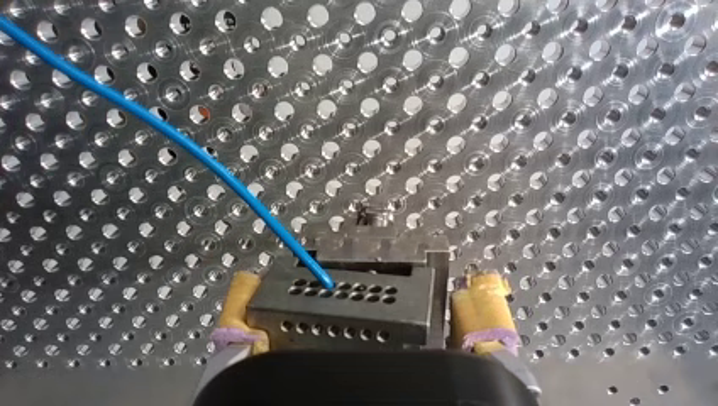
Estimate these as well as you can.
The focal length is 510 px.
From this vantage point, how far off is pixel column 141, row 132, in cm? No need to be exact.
~25 cm
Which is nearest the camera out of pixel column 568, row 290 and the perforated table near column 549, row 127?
the perforated table near column 549, row 127
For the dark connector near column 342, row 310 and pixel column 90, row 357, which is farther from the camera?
pixel column 90, row 357
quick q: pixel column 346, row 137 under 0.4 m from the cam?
yes
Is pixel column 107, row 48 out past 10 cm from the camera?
yes
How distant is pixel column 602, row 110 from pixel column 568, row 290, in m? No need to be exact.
~0.10 m
